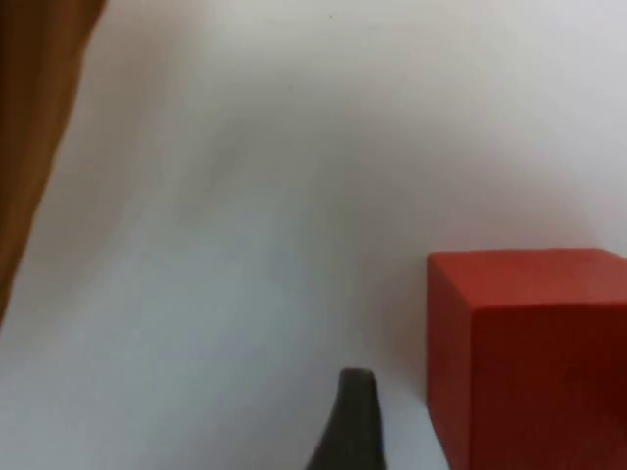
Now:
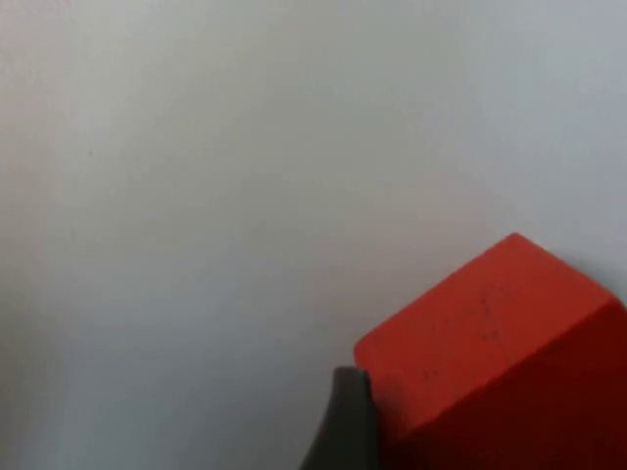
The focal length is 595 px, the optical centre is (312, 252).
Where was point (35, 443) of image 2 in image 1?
[181, 286]
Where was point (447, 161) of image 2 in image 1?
out of view
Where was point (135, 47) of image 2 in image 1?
out of view
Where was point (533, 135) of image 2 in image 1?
out of view
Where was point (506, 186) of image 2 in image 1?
out of view
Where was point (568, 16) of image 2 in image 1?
out of view
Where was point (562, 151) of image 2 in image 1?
out of view
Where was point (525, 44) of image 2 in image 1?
out of view
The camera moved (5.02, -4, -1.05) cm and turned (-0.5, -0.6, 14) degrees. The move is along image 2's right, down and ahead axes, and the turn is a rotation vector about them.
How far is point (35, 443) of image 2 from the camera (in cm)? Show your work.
In image 1: (181, 286)
Lens distortion: small
With the camera's turn undone = (181, 286) rotated by (0.5, 0.6, -14) degrees = (199, 311)
Parallax in x = 199 − 35 = 164 px
Pixels from centre = 199 − 312 = -113 px
Depth = (focal length × move right − pixels from centre × move ahead) / parallax = (595 × 5.02 − (-113) × (-1.05)) / 164 = (2986.9 − 118.65) / 164 = 2868.25 / 164 = 17.5 cm
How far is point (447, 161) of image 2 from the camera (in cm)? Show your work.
In image 1: out of view, so can't triangulate
Depth ≈ 15.8 cm
